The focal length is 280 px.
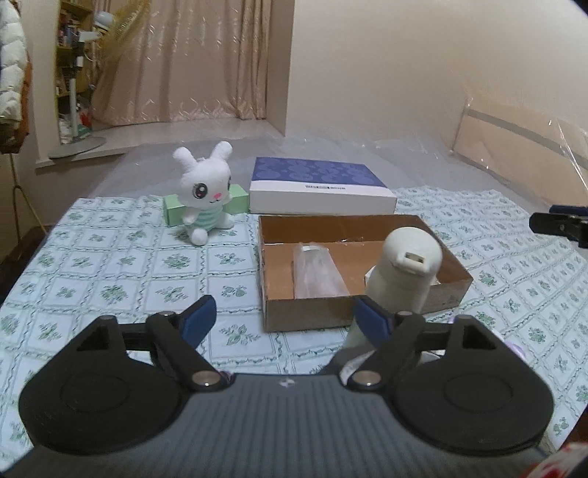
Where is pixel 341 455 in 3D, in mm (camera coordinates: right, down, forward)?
(10, 39, 36)

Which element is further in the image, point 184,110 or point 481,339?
point 184,110

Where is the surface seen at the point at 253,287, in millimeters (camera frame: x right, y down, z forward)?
(-53, 86, 427)

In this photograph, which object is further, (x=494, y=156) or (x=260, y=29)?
(x=260, y=29)

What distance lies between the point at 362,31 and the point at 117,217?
1437 millimetres

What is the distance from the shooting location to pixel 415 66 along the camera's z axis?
4.205ft

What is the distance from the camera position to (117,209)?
59.4 cm

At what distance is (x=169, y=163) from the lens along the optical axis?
2.902 feet

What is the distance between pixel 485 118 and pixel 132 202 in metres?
1.94

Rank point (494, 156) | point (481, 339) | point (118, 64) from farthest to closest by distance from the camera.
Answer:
1. point (118, 64)
2. point (494, 156)
3. point (481, 339)

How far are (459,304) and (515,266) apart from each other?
0.27m

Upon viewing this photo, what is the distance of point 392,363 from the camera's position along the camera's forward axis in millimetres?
63

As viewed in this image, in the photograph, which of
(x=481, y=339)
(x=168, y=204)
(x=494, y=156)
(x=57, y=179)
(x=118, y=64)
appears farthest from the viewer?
(x=118, y=64)

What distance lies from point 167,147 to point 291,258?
873mm

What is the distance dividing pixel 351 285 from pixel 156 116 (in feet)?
6.48

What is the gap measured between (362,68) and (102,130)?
6.180ft

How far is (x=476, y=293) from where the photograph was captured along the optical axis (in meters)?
0.42

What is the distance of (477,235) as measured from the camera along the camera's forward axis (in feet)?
1.97

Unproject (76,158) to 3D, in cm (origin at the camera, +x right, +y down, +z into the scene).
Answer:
(-112.0, -39.7, 110.9)

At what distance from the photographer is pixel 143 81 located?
5.276 ft

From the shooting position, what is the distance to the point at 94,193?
0.66 meters

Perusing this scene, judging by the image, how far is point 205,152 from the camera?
1.04 meters
